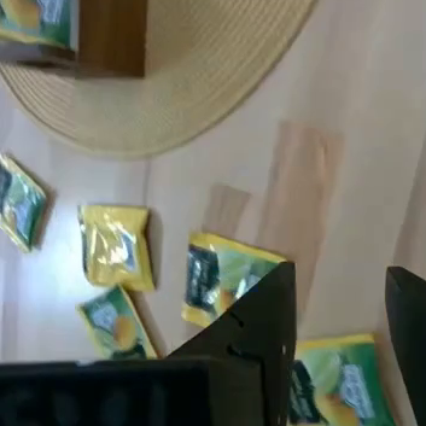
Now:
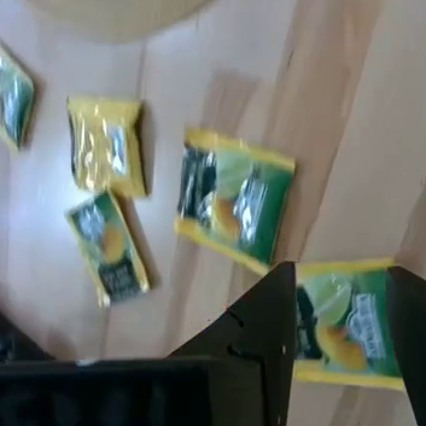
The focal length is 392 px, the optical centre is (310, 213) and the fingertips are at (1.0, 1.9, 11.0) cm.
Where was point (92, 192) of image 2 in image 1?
[104, 288]
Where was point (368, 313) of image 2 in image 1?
[357, 381]
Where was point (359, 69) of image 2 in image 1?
[331, 186]
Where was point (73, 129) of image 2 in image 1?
[84, 233]
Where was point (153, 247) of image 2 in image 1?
[164, 333]
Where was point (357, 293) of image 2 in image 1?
[347, 364]
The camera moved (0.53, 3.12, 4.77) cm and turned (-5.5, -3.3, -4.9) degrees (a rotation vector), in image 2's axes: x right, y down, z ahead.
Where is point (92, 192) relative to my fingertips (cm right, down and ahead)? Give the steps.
Same point in image 1: (104, 288)
Lens distortion: small
With the camera's turn undone = (104, 288) rotated by (5.5, 3.3, 4.9) degrees = (130, 232)
Shift in y = 232 − 192 = 40 px
Pixels from centre = 232 − 213 = 19 px
Depth = (focal length × move down − pixels from centre × move ahead) ÷ shift = (392 × 3.12 − 19 × 4.77) ÷ 40 = (1223.04 − 90.63) ÷ 40 = 1132.41 ÷ 40 = 28.3 cm
Right of the camera = (x − centre x) × depth ÷ focal length = (92 − 310) × 28.3 ÷ 392 = -15.7 cm
Down from the camera = (y − centre y) × depth ÷ focal length = (192 − 213) × 28.3 ÷ 392 = -1.5 cm
Offset = (right, down, depth) − fingertips = (-15.7, -1.5, 28.3) − (1.0, 1.9, 11.0) = (-16.7, -3.4, 17.3) cm
Is that point where the fingertips would close? no
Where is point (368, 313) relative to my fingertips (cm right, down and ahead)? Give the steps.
Same point in image 1: (357, 381)
Lens distortion: small
With the camera's turn undone = (357, 381) rotated by (5.5, 3.3, 4.9) degrees = (365, 343)
Shift in y = 343 − 313 = 30 px
Pixels from centre = 343 − 213 = 130 px
Depth = (focal length × move down − pixels from centre × move ahead) ÷ shift = (392 × 3.12 − 130 × 4.77) ÷ 30 = (1223.04 − 620.1) ÷ 30 = 602.94 ÷ 30 = 20.1 cm
Right of the camera = (x − centre x) × depth ÷ focal length = (368 − 310) × 20.1 ÷ 392 = 3.0 cm
Down from the camera = (y − centre y) × depth ÷ focal length = (313 − 213) × 20.1 ÷ 392 = 5.1 cm
Offset = (right, down, depth) − fingertips = (3.0, 5.1, 20.1) − (1.0, 1.9, 11.0) = (2.0, 3.2, 9.1) cm
Is that point where the fingertips would close? no
